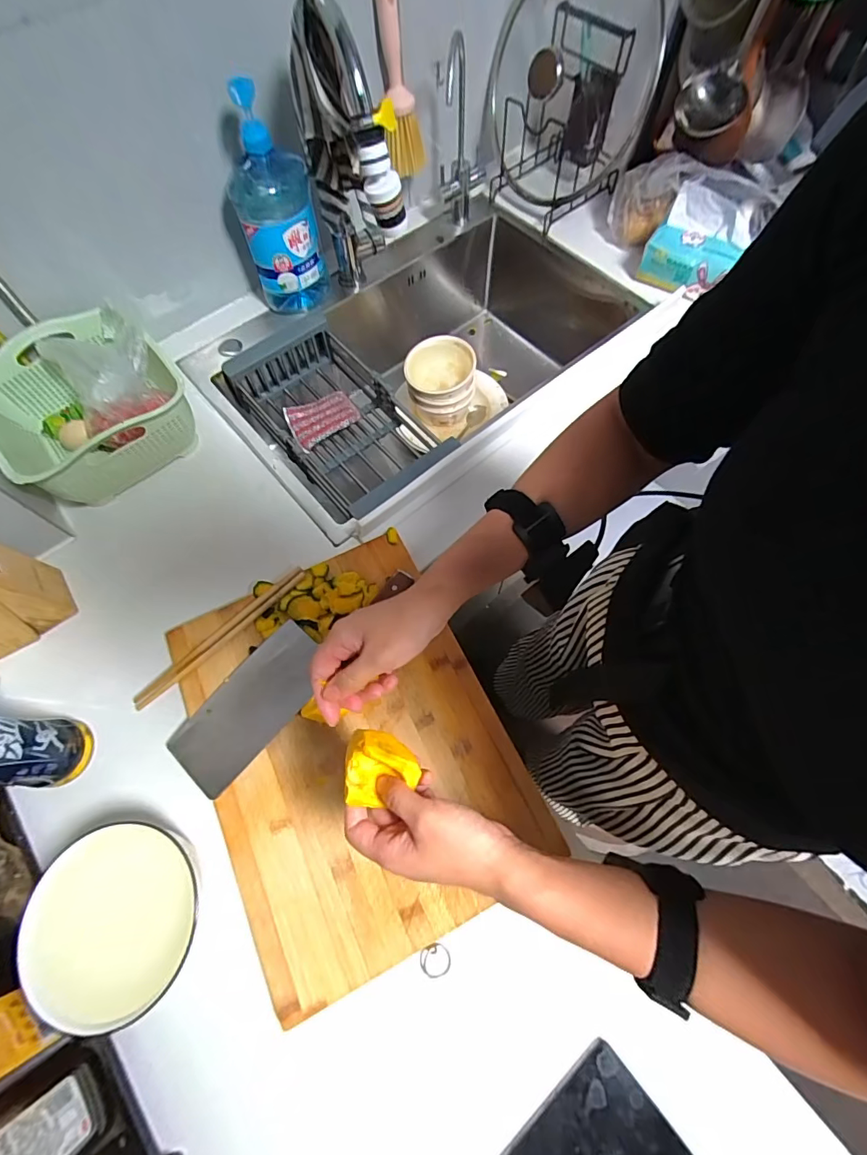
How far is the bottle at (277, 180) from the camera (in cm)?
68.2
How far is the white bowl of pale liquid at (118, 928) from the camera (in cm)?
43.3
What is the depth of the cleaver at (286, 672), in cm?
53.5
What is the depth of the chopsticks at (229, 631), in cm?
55.8
